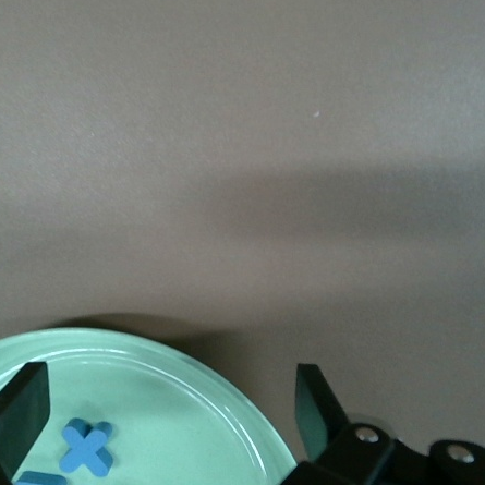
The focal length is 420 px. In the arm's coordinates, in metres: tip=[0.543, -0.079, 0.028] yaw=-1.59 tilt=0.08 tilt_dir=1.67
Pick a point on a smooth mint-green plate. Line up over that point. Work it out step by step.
Smooth mint-green plate: pixel (186, 429)
Spot straight below the gripper: (179, 363)
Offset right in the picture ≈ 0.001 m
Offset up in the picture ≈ -0.037 m
Picture right, in the arm's axes = (cos(yaw), sin(yaw)) = (cos(-1.59), sin(-1.59)) = (-0.019, -1.000)
Picture up, in the arm's axes = (-sin(yaw), cos(yaw)) = (1.000, -0.019)
Move = offset right × picture right + offset up × picture up = 0.001 × (-0.019, -1.000) + (-0.037) × (1.000, -0.019) = (-0.037, 0.000) m
Target = tip + move = (0.543, -0.079) + (-0.037, 0.000) = (0.506, -0.079) m
Distance to move = √((-0.037)² + 0.000²) = 0.037 m
Lined up before moving (within 0.02 m)? 0.037 ≥ 0.02, so no
